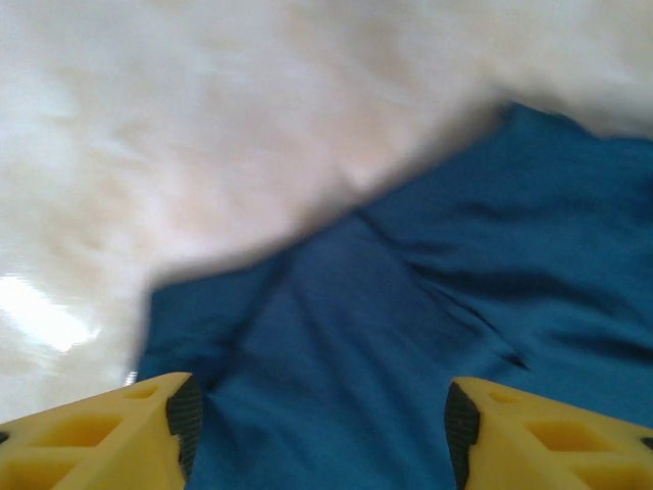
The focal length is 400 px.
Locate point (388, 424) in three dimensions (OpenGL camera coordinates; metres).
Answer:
(0.034, -0.088, -0.201)

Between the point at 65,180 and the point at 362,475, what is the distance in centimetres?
19.1

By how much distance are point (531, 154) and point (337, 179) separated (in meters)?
0.099

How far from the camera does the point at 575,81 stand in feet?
0.672

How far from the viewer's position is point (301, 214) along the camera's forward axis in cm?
17.6

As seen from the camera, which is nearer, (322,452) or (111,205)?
(111,205)

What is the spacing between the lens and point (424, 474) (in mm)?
214

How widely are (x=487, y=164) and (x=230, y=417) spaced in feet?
0.547

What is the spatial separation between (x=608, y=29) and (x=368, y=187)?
6.04 inches

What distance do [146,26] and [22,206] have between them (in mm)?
79

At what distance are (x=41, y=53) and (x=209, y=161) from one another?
0.213 ft

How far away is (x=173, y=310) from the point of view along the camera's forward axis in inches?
6.58

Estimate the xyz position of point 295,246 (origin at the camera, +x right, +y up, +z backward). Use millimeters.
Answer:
(-11, 1, -177)

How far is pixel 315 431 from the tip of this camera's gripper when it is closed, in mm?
108

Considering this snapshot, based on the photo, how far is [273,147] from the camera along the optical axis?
166 mm

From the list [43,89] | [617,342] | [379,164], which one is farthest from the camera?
[617,342]

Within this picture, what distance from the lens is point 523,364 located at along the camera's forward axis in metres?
0.222

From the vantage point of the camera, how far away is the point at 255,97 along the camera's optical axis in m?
0.160

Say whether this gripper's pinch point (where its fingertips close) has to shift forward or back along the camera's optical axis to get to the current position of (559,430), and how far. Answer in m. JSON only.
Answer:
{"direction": "back", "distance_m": 0.022}

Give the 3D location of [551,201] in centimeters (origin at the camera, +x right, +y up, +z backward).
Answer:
(11.7, 2.4, -20.2)

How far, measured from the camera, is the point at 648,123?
0.226 m

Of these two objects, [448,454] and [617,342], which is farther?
[617,342]

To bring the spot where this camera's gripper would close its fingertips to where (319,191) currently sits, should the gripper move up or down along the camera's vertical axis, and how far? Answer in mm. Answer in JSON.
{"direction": "up", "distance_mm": 59}

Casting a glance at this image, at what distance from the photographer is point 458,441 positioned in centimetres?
8.7

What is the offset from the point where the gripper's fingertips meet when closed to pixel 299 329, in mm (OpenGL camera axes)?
(-10, -2, -87)

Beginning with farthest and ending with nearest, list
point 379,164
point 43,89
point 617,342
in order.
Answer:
point 617,342 > point 379,164 > point 43,89
